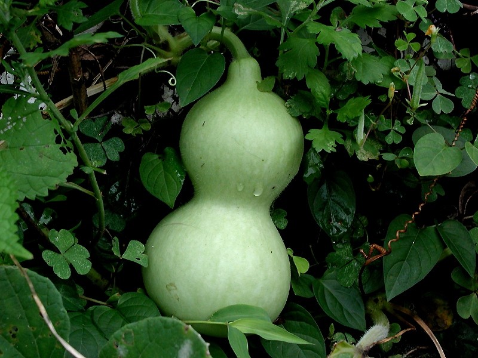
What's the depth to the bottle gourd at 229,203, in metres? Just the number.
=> 0.566
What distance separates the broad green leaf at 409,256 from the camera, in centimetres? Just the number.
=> 57.7
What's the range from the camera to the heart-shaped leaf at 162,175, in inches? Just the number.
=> 22.5
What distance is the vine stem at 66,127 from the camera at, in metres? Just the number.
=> 0.498
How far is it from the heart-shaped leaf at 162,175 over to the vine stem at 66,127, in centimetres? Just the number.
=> 9.5
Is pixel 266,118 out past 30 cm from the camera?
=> yes
